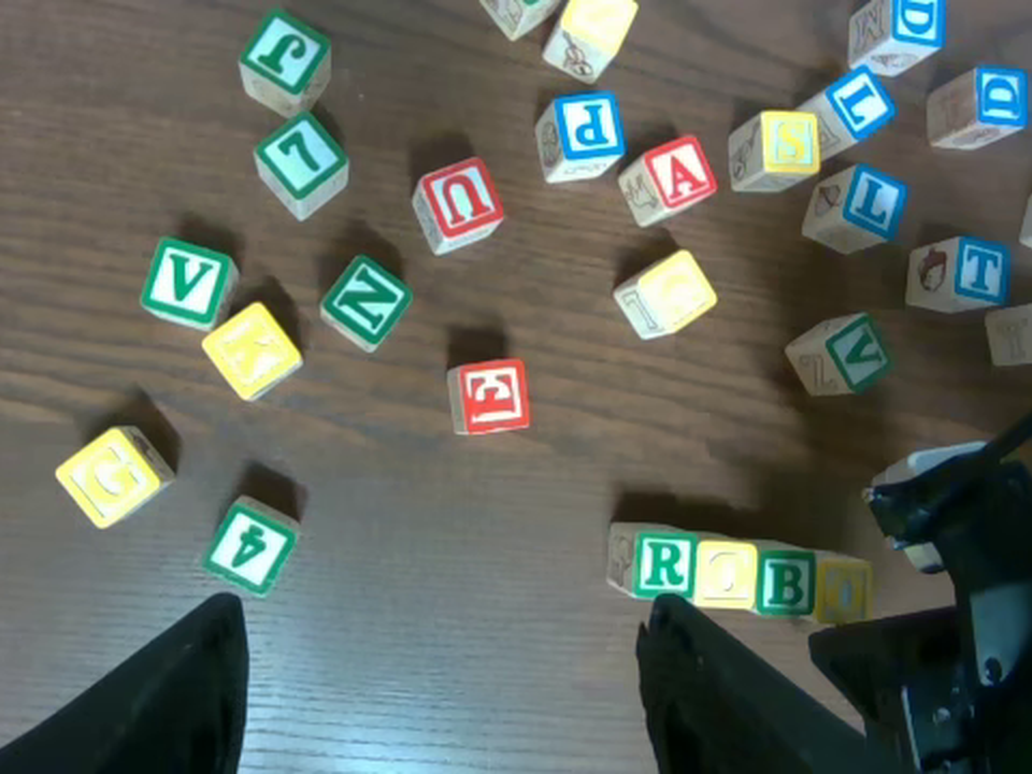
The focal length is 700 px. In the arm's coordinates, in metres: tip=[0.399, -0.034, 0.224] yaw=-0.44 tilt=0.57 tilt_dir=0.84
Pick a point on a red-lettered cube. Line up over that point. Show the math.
Red-lettered cube: pixel (489, 390)
Going straight down, the gripper lands at: (347, 500)
Error right in the picture ~ 0.058 m
Error up in the picture ~ 0.051 m
Picture right, in the arm's axes = (cos(yaw), sin(yaw)) = (cos(-0.44), sin(-0.44)) = (0.905, -0.426)
Picture up, in the arm's axes = (-sin(yaw), cos(yaw)) = (0.426, 0.905)
Move = error right * picture right + error up * picture up = 0.058 * (0.905, -0.426) + 0.051 * (0.426, 0.905) = (0.074, 0.021) m
Goal = tip + move = (0.399, -0.034) + (0.074, 0.021) = (0.473, -0.013) m
Length of the move = sqrt(0.074**2 + 0.021**2) = 0.077 m
Lined up to begin with (within 0.02 m)? 0.077 >= 0.02, so no
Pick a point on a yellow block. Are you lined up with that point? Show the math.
Yellow block: pixel (254, 355)
Going straight down, the gripper lands at: (347, 500)
Error right in the picture ~ -0.041 m
Error up in the picture ~ 0.062 m
Picture right, in the arm's axes = (cos(yaw), sin(yaw)) = (cos(-0.44), sin(-0.44)) = (0.905, -0.426)
Picture up, in the arm's axes = (-sin(yaw), cos(yaw)) = (0.426, 0.905)
Move = error right * picture right + error up * picture up = -0.041 * (0.905, -0.426) + 0.062 * (0.426, 0.905) = (-0.011, 0.074) m
Goal = tip + move = (0.399, -0.034) + (-0.011, 0.074) = (0.388, 0.040) m
Length of the move = sqrt((-0.011)**2 + 0.074**2) = 0.075 m
Lined up (within 0.02 m)? 0.075 >= 0.02, so no
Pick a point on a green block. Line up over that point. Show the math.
Green block: pixel (364, 304)
Going straight down, the gripper lands at: (347, 500)
Error right in the picture ~ 0.003 m
Error up in the picture ~ 0.085 m
Picture right, in the arm's axes = (cos(yaw), sin(yaw)) = (cos(-0.44), sin(-0.44)) = (0.905, -0.426)
Picture up, in the arm's axes = (-sin(yaw), cos(yaw)) = (0.426, 0.905)
Move = error right * picture right + error up * picture up = 0.003 * (0.905, -0.426) + 0.085 * (0.426, 0.905) = (0.039, 0.076) m
Goal = tip + move = (0.399, -0.034) + (0.039, 0.076) = (0.438, 0.042) m
Length of the move = sqrt(0.039**2 + 0.076**2) = 0.085 m
Lined up to begin with (within 0.02 m)? 0.085 >= 0.02, so no
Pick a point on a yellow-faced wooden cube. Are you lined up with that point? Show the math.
Yellow-faced wooden cube: pixel (112, 476)
Going straight down, the gripper lands at: (347, 500)
Error right in the picture ~ -0.095 m
Error up in the picture ~ 0.013 m
Picture right, in the arm's axes = (cos(yaw), sin(yaw)) = (cos(-0.44), sin(-0.44)) = (0.905, -0.426)
Picture up, in the arm's axes = (-sin(yaw), cos(yaw)) = (0.426, 0.905)
Move = error right * picture right + error up * picture up = -0.095 * (0.905, -0.426) + 0.013 * (0.426, 0.905) = (-0.080, 0.052) m
Goal = tip + move = (0.399, -0.034) + (-0.080, 0.052) = (0.319, 0.018) m
Length of the move = sqrt((-0.080)**2 + 0.052**2) = 0.095 m
Lined up (within 0.02 m)? 0.095 >= 0.02, so no
